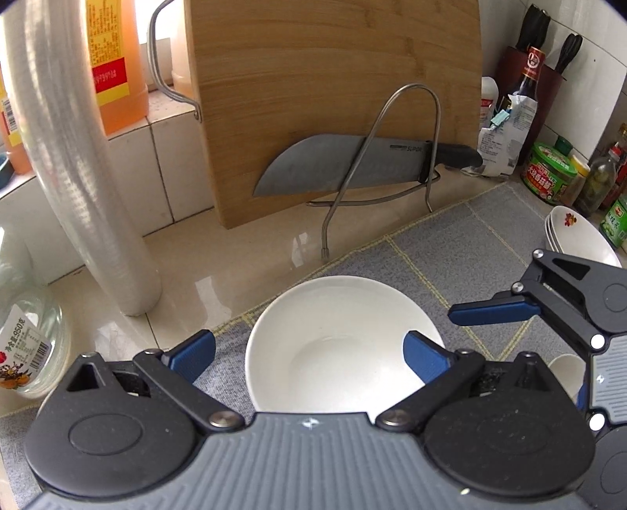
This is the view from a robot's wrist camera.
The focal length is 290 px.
Q1. How far away from the viewer does the spot at x=346, y=168 sit? [mm] A rough figure will do.
A1. 217 millimetres.

Q2. Any white glazed ceramic bowl in view?
A2. Yep.

